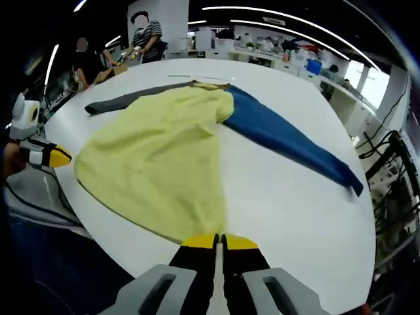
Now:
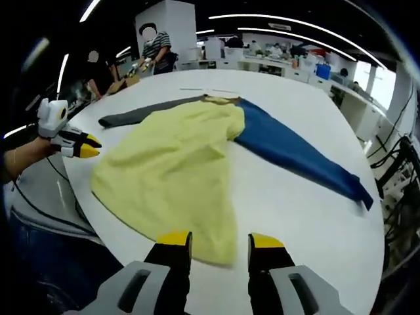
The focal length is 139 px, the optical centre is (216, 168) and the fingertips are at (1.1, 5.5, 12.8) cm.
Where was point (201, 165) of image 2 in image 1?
[189, 146]
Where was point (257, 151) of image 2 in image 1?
[247, 134]
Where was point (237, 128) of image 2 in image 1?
[226, 111]
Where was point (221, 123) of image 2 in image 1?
[210, 106]
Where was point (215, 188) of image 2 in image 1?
[204, 168]
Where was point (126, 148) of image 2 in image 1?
[112, 132]
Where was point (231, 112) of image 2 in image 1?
[220, 97]
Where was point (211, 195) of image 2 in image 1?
[200, 175]
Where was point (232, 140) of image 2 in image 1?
[221, 123]
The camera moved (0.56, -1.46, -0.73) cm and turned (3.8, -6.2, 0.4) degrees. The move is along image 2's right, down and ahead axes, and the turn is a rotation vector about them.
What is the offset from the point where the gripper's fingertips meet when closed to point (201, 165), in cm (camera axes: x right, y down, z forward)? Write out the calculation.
Same point in image 1: (189, 146)
Lens distortion: small
Without the rotation = (189, 146) rotated by (-3.8, 6.2, -0.4) degrees = (204, 156)
Parallax in y = 156 - 165 = -9 px, too small to triangulate
Depth by eye ≈ 20.8 cm
Right of the camera = (x - centre x) * depth / focal length = (201 - 216) * 20.8 / 139 = -2.2 cm
Down from the camera = (y - centre y) * depth / focal length = (165 - 168) * 20.8 / 139 = -0.4 cm
Offset = (right, down, depth) - fingertips = (-2.2, -0.4, 20.8) - (1.1, 5.5, 12.8) = (-3.3, -5.9, 8.0) cm
Is that point where the fingertips would close? no
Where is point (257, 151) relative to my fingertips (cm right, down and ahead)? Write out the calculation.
Same point in image 1: (247, 134)
Lens distortion: small
Without the rotation = (247, 134) rotated by (-3.8, 6.2, -0.4) degrees = (262, 142)
Parallax in y = 142 - 151 = -9 px, too small to triangulate
Depth by eye ≈ 24.0 cm
Right of the camera ≈ 7.3 cm
Down from the camera ≈ -3.0 cm
Offset = (right, down, depth) - fingertips = (7.3, -3.0, 24.0) - (1.1, 5.5, 12.8) = (6.2, -8.5, 11.2) cm
Is that point where the fingertips would close? no
